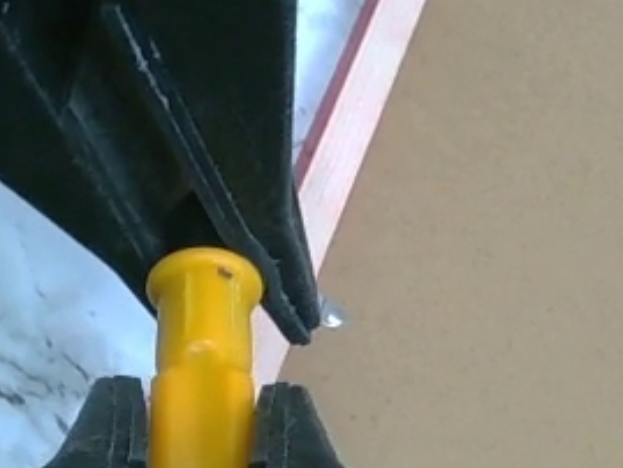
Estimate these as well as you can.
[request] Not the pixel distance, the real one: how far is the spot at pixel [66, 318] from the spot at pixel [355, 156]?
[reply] 106 millimetres
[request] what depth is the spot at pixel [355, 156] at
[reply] 299 millimetres
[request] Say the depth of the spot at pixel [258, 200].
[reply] 141 millimetres
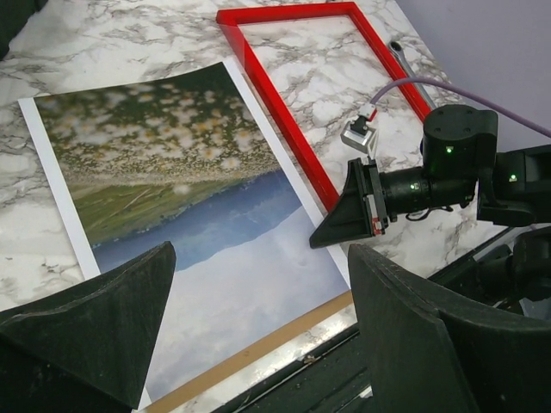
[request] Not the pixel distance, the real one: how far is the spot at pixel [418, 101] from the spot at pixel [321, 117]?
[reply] 240 millimetres
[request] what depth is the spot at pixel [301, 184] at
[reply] 518 millimetres
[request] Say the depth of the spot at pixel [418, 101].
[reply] 687 millimetres
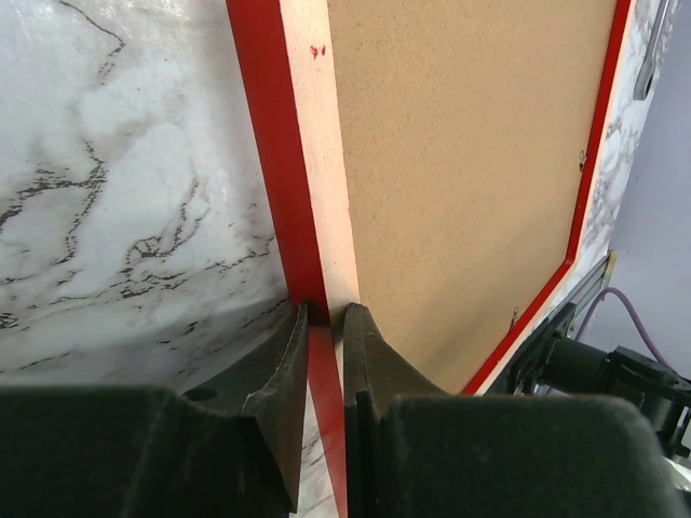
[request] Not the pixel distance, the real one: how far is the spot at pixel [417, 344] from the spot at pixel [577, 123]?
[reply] 231 millimetres
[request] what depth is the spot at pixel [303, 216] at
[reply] 126 millimetres
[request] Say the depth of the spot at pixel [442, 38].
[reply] 159 millimetres
